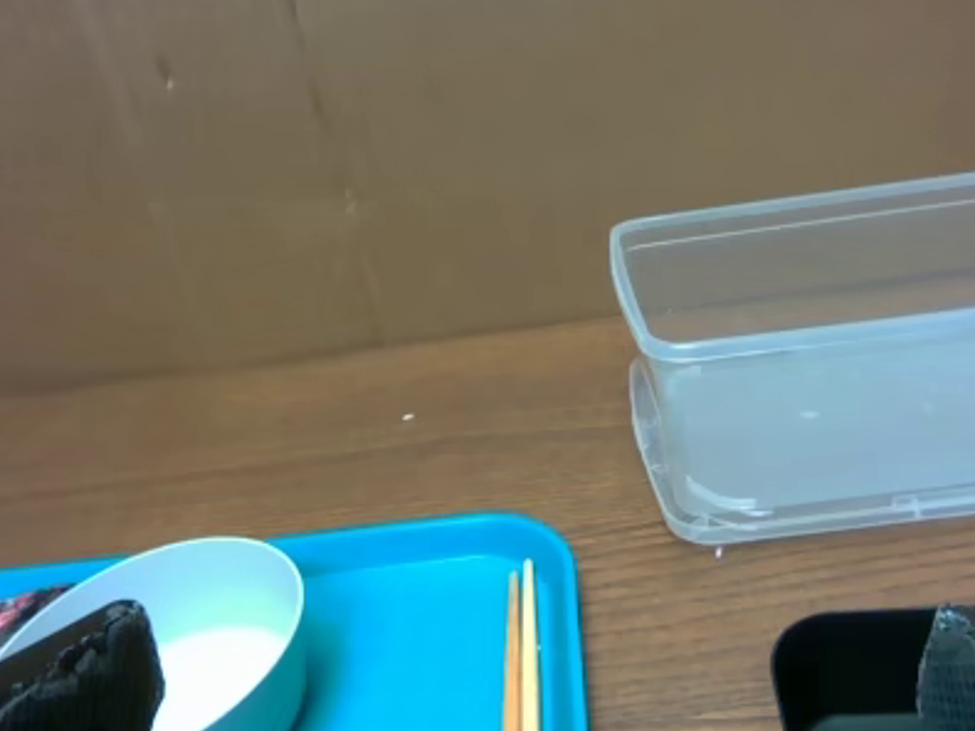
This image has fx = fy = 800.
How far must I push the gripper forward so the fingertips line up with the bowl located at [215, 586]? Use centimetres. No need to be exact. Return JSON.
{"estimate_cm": 21}
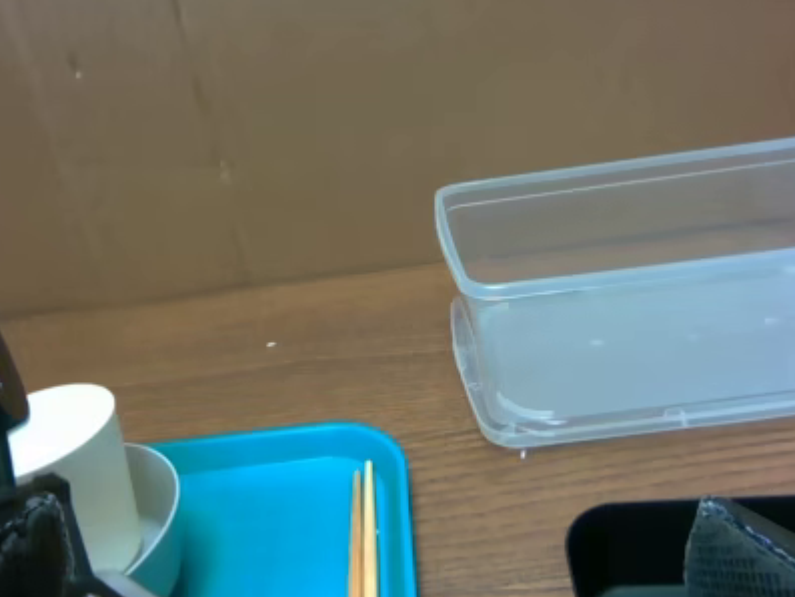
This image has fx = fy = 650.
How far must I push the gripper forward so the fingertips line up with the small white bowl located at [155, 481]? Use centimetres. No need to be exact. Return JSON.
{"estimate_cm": 19}
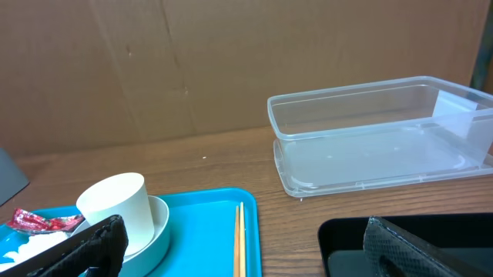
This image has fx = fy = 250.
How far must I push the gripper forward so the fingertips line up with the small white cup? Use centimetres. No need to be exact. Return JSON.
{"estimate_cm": 19}
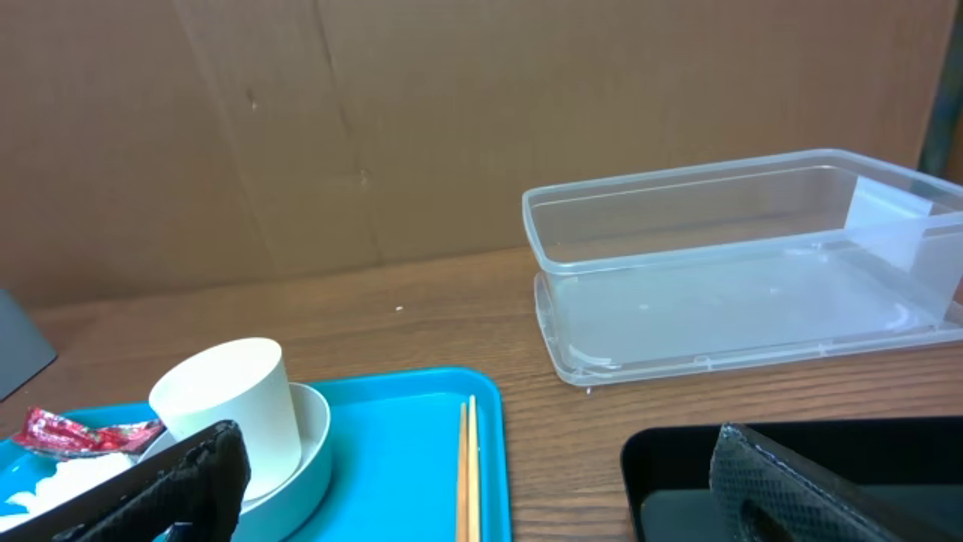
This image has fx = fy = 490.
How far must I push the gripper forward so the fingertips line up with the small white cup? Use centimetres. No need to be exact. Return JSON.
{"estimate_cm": 15}
